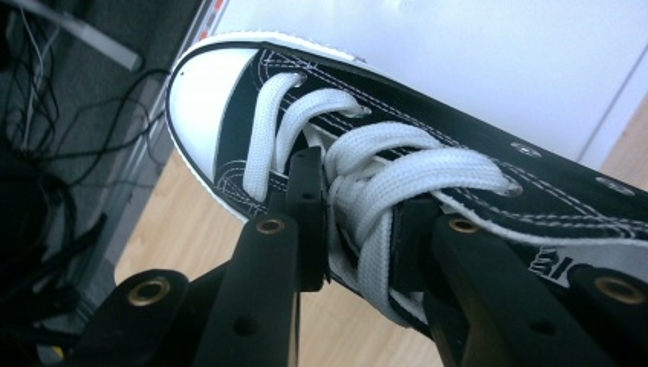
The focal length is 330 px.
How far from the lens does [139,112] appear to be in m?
1.29

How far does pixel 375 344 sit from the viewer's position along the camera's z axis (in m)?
0.36

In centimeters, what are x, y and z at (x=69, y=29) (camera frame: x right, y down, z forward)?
(-105.4, -63.7, 136.1)

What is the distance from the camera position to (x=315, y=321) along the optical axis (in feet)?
1.25

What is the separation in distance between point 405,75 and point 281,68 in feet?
0.83

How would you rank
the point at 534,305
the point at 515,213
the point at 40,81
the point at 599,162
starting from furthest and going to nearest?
1. the point at 40,81
2. the point at 599,162
3. the point at 515,213
4. the point at 534,305

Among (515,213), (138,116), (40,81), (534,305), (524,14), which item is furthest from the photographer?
(40,81)

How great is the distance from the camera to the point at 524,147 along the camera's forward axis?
0.318 feet

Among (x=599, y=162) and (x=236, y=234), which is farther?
(x=236, y=234)

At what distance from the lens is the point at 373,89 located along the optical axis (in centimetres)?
12.0

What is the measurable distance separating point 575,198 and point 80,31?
1791 mm

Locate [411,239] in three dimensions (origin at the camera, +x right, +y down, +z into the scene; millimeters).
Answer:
(23, 15, 88)

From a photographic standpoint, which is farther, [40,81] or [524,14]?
[40,81]

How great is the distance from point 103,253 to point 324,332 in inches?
52.82

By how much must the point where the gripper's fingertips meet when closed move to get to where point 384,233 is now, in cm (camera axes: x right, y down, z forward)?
(1.2, 1.8, -1.8)

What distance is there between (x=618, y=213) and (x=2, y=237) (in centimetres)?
177.1

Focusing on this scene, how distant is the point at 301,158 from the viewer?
0.372 feet

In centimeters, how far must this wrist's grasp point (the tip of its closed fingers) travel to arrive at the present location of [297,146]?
3.3

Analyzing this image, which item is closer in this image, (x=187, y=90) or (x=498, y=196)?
(x=498, y=196)

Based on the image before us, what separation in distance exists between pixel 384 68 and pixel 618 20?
218 millimetres

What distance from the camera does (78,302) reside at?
1.39 metres

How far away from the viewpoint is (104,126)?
4.436ft

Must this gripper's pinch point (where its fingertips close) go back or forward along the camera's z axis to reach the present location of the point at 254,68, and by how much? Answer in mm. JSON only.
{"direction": "forward", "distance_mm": 42}

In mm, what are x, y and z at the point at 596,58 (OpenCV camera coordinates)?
(258, -118, 312)

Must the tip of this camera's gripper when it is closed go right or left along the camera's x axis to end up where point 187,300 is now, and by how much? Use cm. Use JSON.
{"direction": "left", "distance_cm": 3.1}

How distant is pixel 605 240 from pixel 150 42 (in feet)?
5.07

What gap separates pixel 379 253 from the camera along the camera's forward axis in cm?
9.1
